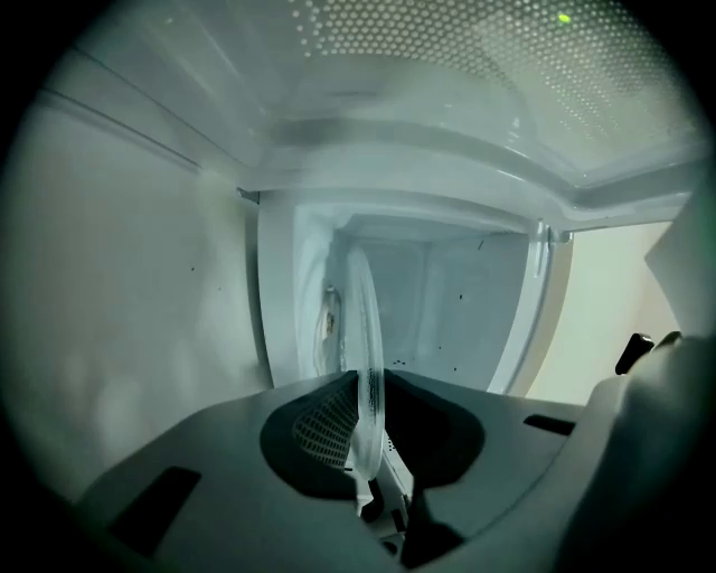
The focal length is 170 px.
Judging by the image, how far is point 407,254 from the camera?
28.0 cm

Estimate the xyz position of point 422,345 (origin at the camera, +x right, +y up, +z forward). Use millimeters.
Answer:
(116, -117, 306)

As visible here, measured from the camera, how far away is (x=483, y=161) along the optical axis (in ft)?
0.18

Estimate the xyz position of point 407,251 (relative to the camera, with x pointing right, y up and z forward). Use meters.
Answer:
(0.077, 0.057, 0.277)

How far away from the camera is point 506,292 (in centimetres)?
12.3

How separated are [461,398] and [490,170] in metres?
0.10

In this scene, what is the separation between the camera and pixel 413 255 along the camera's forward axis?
281 mm

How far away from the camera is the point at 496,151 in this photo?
5.1 centimetres

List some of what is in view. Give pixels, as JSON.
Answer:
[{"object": "clear glass turntable plate", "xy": [363, 326]}]

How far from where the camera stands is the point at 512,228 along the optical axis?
9.8cm

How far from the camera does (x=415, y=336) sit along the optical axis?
0.32 metres

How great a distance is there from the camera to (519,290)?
107 millimetres
